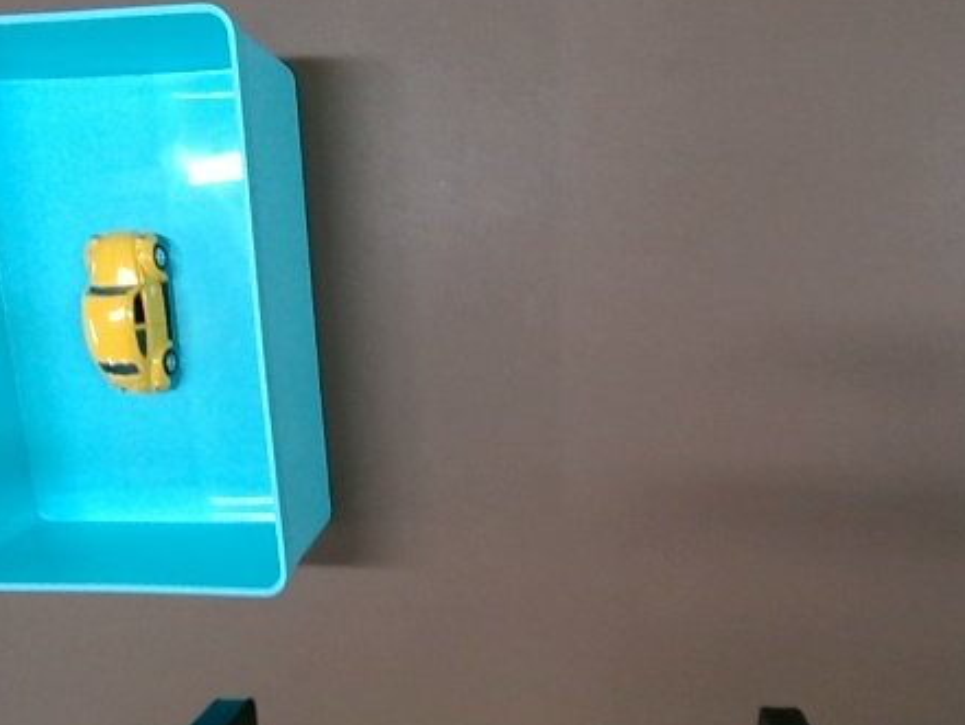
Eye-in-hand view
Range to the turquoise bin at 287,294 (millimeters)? The depth is 508 mm.
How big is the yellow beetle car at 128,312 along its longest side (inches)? Around 4.1 in long.
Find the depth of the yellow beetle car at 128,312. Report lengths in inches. Depth: 21.2 in.
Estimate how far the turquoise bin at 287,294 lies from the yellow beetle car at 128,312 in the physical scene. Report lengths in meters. Around 0.116 m.
